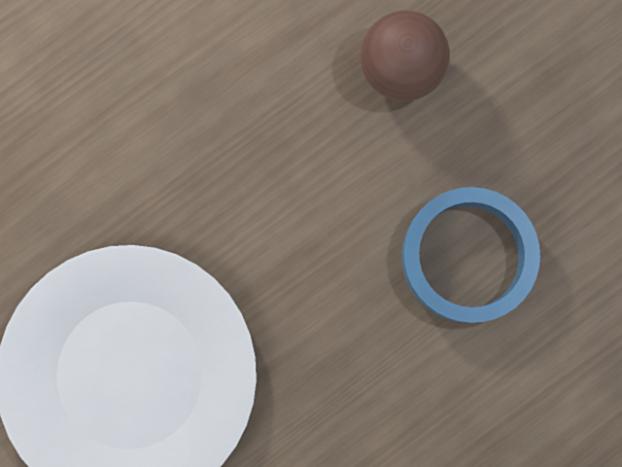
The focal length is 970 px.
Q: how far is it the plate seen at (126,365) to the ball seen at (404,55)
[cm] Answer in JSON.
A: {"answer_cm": 30.1}
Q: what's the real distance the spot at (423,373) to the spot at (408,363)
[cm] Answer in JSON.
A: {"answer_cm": 1.3}
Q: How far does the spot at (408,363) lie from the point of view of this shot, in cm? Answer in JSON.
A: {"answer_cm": 71.5}
